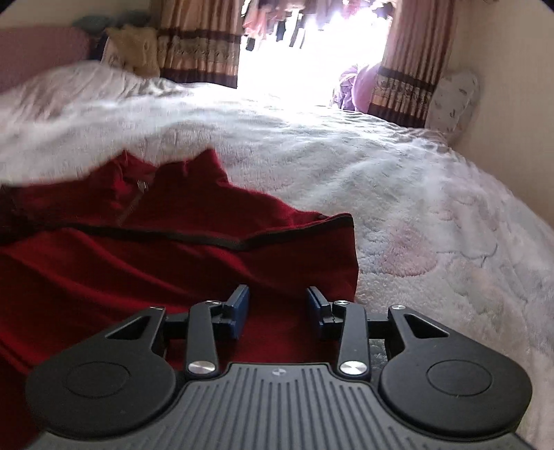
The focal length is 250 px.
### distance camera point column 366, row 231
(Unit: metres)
0.23 meters

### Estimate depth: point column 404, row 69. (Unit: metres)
1.43 meters

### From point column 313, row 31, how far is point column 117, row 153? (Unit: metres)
2.41 meters

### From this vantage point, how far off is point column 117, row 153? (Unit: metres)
0.33 meters

